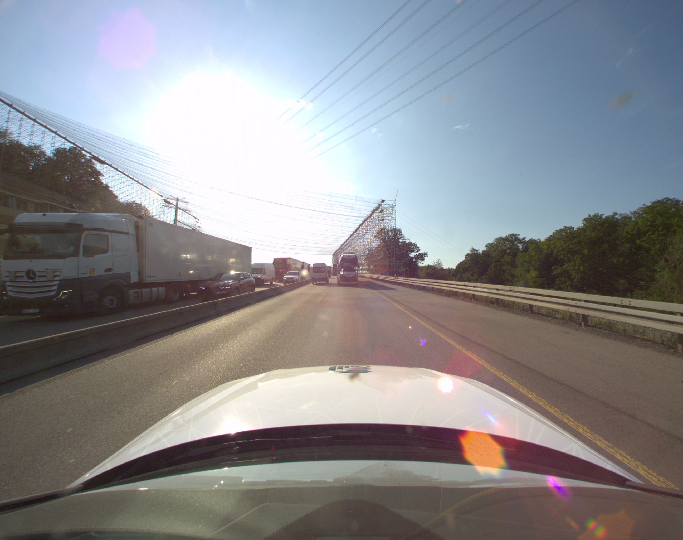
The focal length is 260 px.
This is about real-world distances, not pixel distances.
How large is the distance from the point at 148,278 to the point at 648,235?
70.3m

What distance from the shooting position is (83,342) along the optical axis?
4.72 m

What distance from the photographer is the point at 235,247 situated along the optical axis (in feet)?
68.1

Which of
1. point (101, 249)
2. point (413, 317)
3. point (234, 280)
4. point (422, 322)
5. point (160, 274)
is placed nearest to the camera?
point (422, 322)

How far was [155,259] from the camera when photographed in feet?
38.5

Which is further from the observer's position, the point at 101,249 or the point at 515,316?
the point at 101,249

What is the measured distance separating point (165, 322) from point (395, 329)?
6.20m

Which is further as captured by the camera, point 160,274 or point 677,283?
point 677,283

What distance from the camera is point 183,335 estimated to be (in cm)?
630

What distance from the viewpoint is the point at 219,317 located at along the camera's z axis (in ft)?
28.9

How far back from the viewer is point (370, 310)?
9952 mm

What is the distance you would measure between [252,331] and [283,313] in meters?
2.66

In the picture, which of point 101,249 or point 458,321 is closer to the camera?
point 458,321

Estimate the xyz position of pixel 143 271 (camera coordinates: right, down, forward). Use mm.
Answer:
(-8803, 134, 11078)

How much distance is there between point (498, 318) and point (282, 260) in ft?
120

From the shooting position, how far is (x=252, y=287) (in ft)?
53.8

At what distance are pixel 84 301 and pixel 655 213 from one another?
74.3 metres

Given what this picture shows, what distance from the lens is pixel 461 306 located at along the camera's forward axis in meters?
10.6

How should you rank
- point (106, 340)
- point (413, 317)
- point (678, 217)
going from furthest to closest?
1. point (678, 217)
2. point (413, 317)
3. point (106, 340)

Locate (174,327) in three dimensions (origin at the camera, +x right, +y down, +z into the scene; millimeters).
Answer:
(-4829, 1644, 7171)

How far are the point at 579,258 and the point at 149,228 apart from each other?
216 ft

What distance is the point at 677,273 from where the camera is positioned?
32.2 metres

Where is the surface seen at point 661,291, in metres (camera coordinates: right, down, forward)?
(41.05, 2.96, 33.29)
